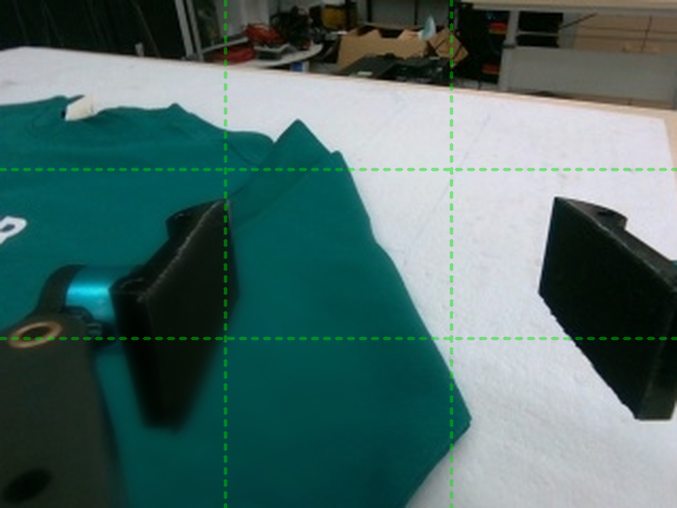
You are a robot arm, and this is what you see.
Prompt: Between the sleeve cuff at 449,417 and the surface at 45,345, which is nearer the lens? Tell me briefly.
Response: Looks like the surface at 45,345.

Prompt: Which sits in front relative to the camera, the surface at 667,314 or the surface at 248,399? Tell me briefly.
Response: The surface at 667,314, I think.

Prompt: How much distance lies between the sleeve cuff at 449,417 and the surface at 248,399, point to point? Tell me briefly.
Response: approx 6.4 cm

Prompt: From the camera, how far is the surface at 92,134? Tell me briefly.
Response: It's 33.5 cm away.

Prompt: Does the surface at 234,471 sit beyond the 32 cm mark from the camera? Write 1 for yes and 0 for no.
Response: 0

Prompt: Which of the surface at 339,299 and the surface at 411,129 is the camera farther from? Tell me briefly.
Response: Looks like the surface at 411,129.

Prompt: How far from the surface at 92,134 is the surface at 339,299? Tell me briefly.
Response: Somewhere around 25.7 cm.

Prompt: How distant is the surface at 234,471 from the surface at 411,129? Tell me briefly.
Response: I get 26.8 cm.

